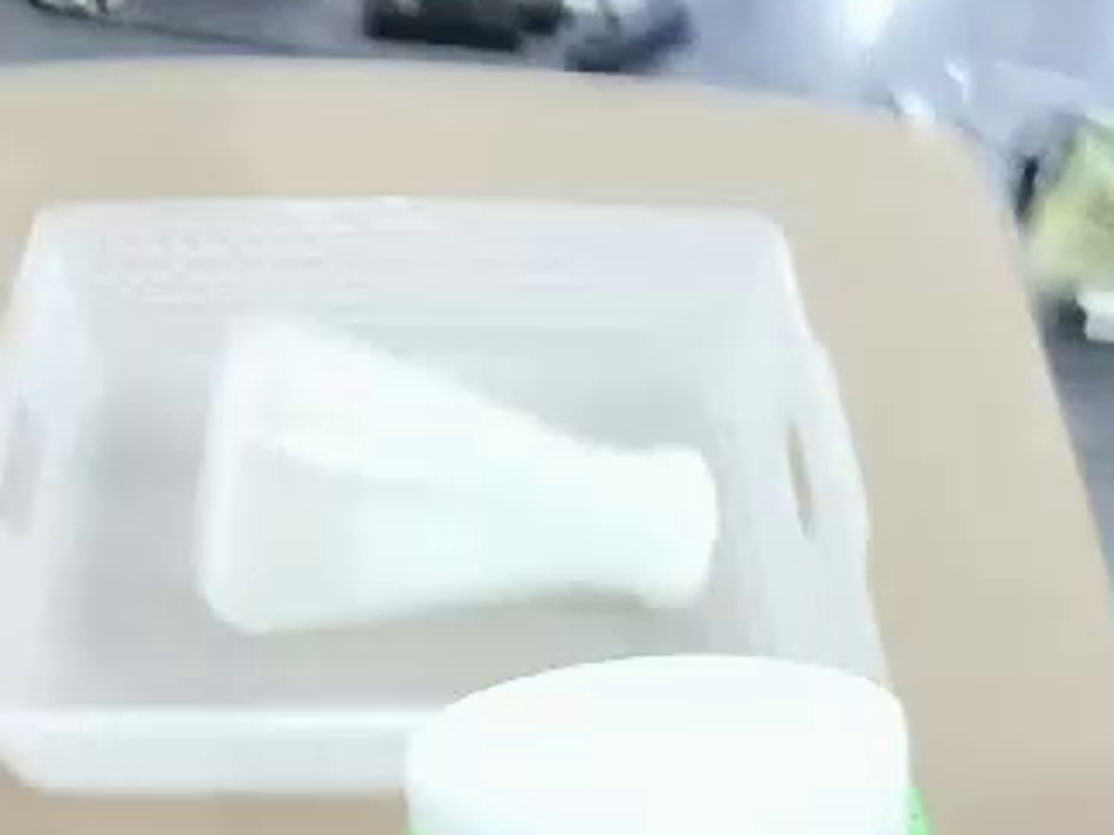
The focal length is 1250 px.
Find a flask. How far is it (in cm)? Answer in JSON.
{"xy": [407, 499], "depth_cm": 39.1}
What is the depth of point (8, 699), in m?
0.358
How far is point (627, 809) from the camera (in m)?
0.111
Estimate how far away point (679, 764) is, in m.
0.118
